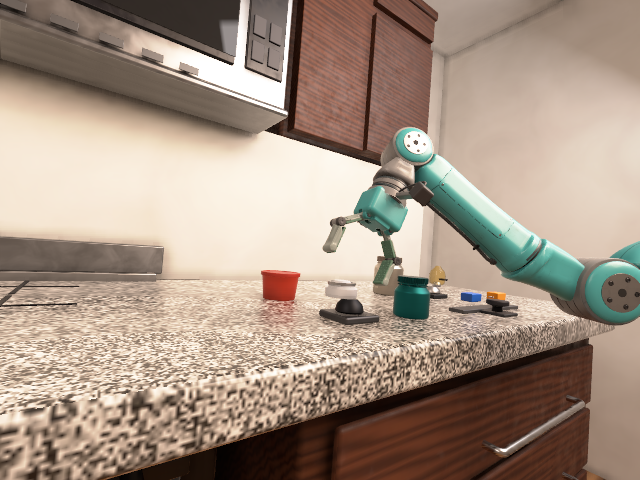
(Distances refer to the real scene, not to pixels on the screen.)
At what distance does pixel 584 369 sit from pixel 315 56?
1534 mm

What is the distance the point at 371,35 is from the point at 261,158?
2.812ft

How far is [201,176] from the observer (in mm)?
1147

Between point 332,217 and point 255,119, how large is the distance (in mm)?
560

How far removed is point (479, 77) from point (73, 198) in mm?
2636

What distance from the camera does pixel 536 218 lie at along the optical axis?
202.8cm

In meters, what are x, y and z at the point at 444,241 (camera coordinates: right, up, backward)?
(0.974, -0.012, -2.536)

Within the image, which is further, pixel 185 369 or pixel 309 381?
pixel 309 381

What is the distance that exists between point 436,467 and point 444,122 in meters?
2.566

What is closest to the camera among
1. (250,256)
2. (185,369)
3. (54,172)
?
(185,369)

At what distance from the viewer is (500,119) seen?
2259 millimetres

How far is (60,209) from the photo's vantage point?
0.922 meters

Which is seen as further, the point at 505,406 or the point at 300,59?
the point at 300,59

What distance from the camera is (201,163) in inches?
45.13

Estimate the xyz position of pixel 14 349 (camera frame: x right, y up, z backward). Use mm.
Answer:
(-341, -122, -362)

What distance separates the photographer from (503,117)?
2.243 metres

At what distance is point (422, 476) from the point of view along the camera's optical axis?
0.579m

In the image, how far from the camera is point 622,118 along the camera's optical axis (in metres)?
1.734

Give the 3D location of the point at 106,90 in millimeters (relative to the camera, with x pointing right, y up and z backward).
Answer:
(-645, 452, -980)

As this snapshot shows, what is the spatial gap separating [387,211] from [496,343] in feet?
1.258

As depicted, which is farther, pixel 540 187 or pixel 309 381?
pixel 540 187

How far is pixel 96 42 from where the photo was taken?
778 millimetres

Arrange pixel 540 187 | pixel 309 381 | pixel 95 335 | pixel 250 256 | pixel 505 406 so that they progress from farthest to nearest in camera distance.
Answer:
1. pixel 540 187
2. pixel 250 256
3. pixel 505 406
4. pixel 95 335
5. pixel 309 381
